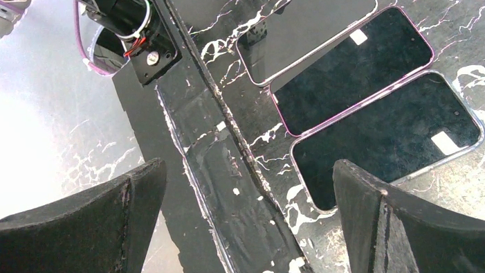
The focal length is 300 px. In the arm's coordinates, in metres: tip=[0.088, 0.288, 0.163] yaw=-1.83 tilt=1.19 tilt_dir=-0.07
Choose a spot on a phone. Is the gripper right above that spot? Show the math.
Phone: pixel (407, 131)
Going straight down, the gripper lands at: (320, 186)
Error right in the image ≈ 0.078 m
Error up in the image ≈ 0.042 m
Image right, in the arm's axes = (cos(yaw), sin(yaw)) = (cos(-1.83), sin(-1.83)) = (-0.256, -0.967)
Image up, in the arm's axes = (-sin(yaw), cos(yaw)) = (0.967, -0.256)
Move = error right × image right + error up × image up = 0.078 × (-0.256, -0.967) + 0.042 × (0.967, -0.256) = (0.021, -0.086) m
New position = tip + move = (0.088, 0.288) + (0.021, -0.086) = (0.109, 0.202) m
Length of the move = √(0.021² + (-0.086)²) = 0.089 m
Lined up (within 0.02 m)? 0.089 ≥ 0.02, so no
